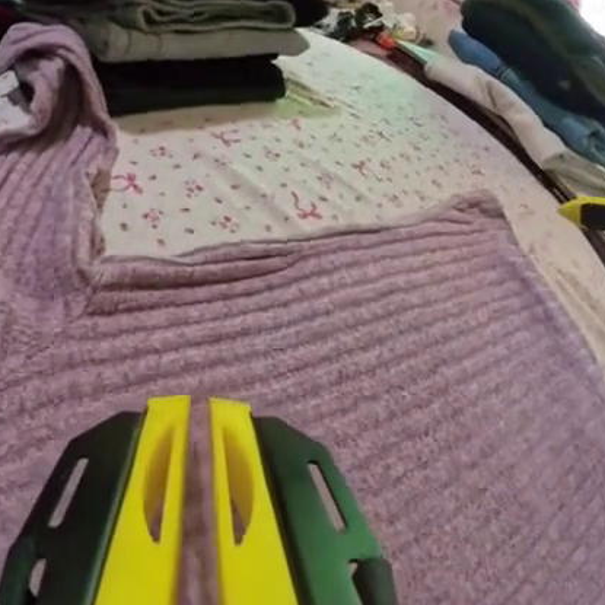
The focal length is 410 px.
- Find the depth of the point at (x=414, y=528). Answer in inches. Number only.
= 8.1
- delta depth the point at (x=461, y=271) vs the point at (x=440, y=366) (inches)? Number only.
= 3.3
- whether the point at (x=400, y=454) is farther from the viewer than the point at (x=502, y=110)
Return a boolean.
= False
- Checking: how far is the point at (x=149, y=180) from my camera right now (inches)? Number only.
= 12.6
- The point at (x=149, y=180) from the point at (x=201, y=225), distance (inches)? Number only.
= 2.7
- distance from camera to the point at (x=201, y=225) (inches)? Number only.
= 11.9
